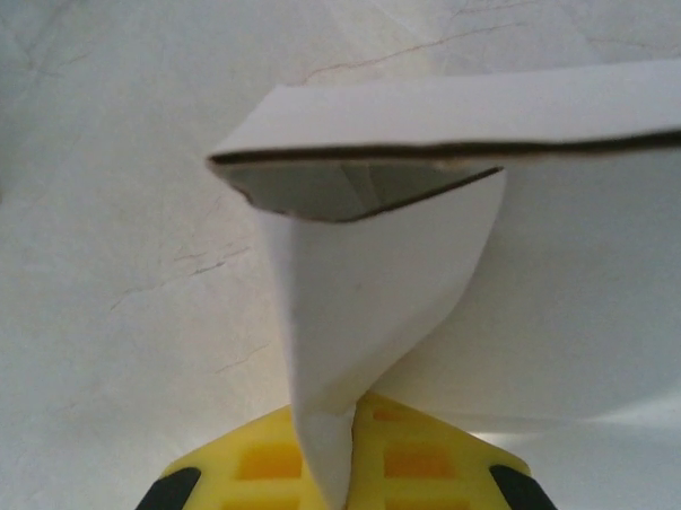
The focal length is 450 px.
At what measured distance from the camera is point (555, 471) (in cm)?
12.8

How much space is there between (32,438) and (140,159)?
3.10 inches

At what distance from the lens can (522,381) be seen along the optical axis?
12.7cm

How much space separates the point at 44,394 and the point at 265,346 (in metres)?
0.059

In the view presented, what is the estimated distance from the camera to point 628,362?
5.15 inches

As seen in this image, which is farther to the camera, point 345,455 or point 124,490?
point 124,490

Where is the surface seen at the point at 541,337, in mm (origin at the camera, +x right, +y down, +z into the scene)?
(58, 24, 128)

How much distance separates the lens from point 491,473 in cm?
6.2

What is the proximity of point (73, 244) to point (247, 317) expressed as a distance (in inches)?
1.96

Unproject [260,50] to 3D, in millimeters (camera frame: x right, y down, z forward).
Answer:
(-22, -57, 122)

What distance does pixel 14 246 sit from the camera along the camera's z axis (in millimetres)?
115

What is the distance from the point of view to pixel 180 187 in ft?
0.391

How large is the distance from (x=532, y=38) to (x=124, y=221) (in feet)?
0.417

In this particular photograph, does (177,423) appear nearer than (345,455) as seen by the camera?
No

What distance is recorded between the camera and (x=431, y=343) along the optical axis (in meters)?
0.125

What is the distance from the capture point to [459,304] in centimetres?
12.6
